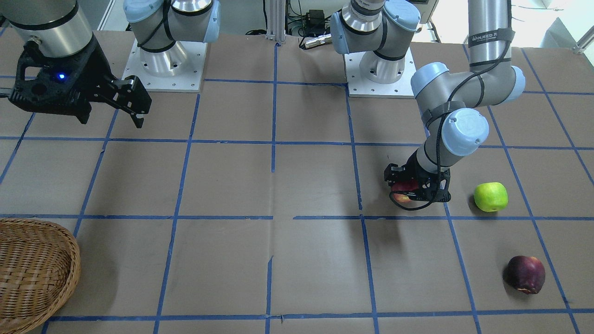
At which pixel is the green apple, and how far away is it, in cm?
(488, 196), 84.1 cm
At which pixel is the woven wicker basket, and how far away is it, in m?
(40, 261), 0.753 m
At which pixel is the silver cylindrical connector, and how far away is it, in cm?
(324, 40), 117.3 cm
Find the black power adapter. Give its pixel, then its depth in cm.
(315, 19), 222.9 cm
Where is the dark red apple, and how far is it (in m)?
(526, 274), 0.747 m
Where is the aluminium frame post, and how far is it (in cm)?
(275, 9), 108.7 cm
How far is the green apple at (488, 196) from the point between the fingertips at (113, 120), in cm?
87.6
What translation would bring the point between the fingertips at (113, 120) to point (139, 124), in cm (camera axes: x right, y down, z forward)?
5.0, 0.8, -0.8
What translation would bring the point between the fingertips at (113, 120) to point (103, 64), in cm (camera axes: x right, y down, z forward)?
5.1, -6.0, -11.3
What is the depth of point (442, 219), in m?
0.871
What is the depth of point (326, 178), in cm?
91.6
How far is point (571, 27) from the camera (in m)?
2.364
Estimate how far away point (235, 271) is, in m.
0.779
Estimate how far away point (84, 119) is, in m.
0.549
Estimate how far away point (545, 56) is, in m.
1.227
